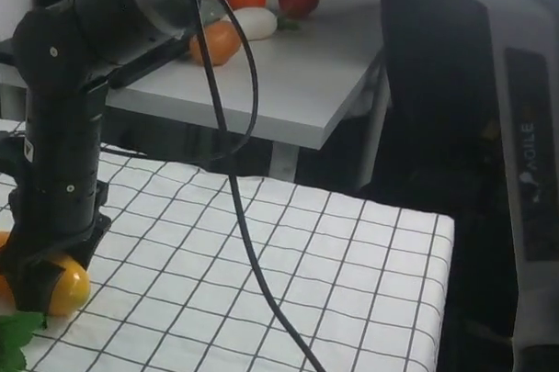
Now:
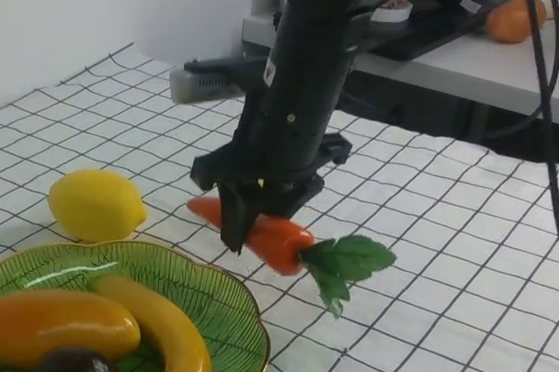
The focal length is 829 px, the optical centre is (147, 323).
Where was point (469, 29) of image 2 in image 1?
[175, 55]
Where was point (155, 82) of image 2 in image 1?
out of view
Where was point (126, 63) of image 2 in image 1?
out of view
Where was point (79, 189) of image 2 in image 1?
out of view
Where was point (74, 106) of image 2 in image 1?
out of view
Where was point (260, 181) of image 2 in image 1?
moved
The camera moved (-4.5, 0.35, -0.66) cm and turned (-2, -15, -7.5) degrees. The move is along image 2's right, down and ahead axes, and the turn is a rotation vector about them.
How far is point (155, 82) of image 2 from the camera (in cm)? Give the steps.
In image 1: out of view, so can't triangulate
Depth ≈ 113.1 cm
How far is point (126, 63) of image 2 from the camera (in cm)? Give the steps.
In image 1: out of view, so can't triangulate
Depth ≈ 118.9 cm
